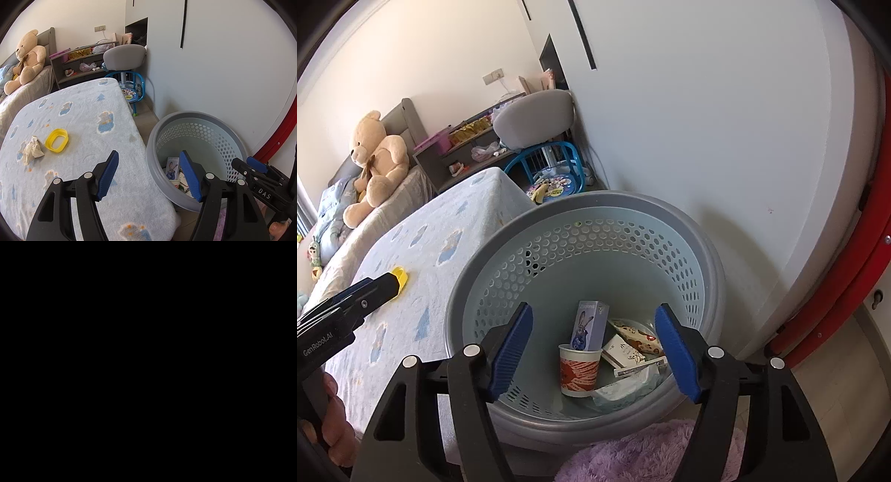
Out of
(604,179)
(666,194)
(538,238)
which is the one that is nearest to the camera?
(538,238)

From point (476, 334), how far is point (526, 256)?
125 millimetres

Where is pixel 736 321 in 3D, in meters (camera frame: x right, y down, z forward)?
(0.209, 0.108, 0.277)

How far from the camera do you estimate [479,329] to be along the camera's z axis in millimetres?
218

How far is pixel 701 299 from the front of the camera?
0.550 ft

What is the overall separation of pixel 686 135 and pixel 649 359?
33.9 cm

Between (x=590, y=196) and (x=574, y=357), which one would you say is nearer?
(x=590, y=196)

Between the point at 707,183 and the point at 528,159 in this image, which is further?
the point at 528,159

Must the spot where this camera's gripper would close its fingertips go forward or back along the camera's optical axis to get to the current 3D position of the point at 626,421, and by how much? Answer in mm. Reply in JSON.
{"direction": "back", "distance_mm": 30}

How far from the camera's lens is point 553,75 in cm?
120.7

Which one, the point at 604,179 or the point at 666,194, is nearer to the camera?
the point at 666,194

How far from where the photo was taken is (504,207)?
46.9 centimetres

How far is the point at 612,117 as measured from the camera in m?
0.48

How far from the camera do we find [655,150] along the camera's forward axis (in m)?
0.36

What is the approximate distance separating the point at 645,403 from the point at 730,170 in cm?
22.3

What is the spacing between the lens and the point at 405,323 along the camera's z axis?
0.24m

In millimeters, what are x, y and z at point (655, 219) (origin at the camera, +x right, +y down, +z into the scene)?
(66, -32, 240)

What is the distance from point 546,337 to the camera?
0.35m

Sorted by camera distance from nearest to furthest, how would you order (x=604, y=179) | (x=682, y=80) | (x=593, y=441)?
(x=593, y=441) < (x=682, y=80) < (x=604, y=179)

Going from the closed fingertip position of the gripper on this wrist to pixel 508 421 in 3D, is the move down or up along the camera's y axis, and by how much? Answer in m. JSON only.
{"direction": "down", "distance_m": 0.076}

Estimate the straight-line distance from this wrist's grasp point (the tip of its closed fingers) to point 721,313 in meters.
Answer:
0.08

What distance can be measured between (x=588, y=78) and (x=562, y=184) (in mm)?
510

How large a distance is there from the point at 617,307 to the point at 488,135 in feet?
5.13

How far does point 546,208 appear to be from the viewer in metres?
0.28

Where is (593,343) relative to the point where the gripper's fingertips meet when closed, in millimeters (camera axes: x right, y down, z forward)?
(-3, 113, 206)

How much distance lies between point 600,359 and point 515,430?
0.27 metres

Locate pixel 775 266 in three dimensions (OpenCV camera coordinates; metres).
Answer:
(0.180, 0.019, 0.173)
